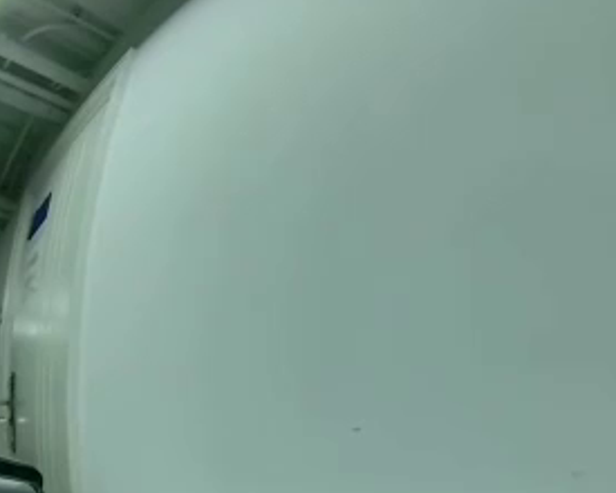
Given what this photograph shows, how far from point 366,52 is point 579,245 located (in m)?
0.341

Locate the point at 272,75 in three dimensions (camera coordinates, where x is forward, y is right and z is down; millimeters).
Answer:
(522, -55, -260)

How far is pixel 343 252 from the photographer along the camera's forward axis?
348 mm

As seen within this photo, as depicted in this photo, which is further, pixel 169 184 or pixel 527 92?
pixel 169 184

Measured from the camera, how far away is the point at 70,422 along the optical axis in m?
0.596

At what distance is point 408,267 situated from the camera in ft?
0.998

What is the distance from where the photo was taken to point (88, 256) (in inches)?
28.91

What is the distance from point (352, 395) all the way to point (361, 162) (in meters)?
0.243

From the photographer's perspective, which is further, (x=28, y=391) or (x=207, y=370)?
(x=28, y=391)

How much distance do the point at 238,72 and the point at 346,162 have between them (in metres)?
0.321

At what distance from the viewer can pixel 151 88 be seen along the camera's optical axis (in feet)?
2.627

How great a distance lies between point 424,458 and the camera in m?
0.234

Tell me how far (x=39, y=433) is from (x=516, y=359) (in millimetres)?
1211

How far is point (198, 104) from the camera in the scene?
623 millimetres

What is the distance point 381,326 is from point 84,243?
77.4 cm

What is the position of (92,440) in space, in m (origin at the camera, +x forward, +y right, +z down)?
(0.541, -0.444, 0.350)

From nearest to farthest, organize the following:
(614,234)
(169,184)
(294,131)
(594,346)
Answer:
(594,346)
(614,234)
(294,131)
(169,184)

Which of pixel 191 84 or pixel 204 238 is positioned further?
pixel 191 84

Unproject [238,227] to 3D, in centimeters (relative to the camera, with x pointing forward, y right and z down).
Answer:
(44.9, -8.9, -2.6)

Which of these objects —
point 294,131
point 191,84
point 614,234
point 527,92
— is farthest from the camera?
point 191,84

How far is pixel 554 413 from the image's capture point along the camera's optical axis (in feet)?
0.638

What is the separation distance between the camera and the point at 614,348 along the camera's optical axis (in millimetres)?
188

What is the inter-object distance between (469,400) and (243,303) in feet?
0.903
